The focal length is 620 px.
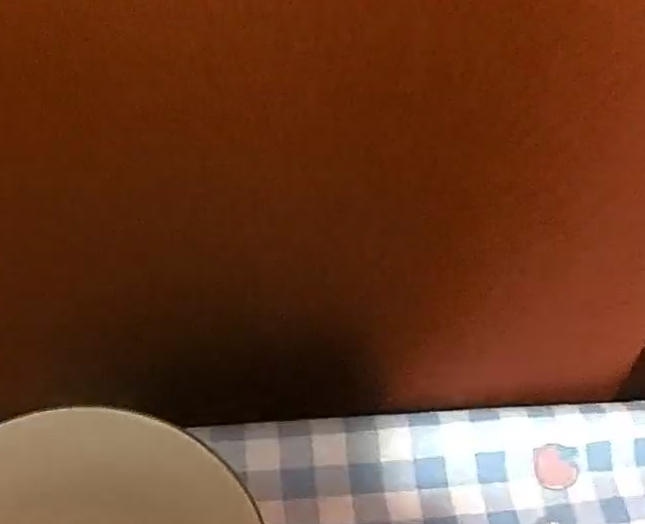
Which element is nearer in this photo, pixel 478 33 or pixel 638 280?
pixel 478 33

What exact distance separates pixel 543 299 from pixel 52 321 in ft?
0.64

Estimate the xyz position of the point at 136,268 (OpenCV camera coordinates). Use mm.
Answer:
(-63, 1, 204)

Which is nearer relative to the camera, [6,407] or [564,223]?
[564,223]

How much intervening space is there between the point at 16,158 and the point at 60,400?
0.411ft

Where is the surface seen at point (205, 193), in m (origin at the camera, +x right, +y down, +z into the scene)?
(-0.035, -0.022, 0.189)

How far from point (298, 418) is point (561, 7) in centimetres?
20.5

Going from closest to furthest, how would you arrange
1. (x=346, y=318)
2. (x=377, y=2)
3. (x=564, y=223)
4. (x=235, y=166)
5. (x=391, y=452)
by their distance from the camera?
(x=377, y=2) < (x=235, y=166) < (x=564, y=223) < (x=346, y=318) < (x=391, y=452)

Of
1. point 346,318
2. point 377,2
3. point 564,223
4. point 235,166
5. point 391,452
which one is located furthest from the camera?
point 391,452

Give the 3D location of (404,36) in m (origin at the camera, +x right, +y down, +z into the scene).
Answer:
(0.023, -0.063, 0.162)

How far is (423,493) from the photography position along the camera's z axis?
0.825ft

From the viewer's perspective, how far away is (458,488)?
254 mm

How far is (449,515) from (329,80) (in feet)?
0.59

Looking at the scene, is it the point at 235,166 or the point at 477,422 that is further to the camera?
the point at 477,422

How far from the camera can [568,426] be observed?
276 mm

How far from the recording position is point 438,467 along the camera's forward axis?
0.852 ft

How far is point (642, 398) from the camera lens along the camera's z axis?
0.30 meters

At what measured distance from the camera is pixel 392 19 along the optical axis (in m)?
0.16

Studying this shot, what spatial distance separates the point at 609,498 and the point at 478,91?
0.639 ft

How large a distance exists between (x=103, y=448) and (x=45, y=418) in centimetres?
2.2

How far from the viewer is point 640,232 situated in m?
0.23

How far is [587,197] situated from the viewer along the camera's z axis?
0.689 ft

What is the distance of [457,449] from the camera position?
0.27 meters
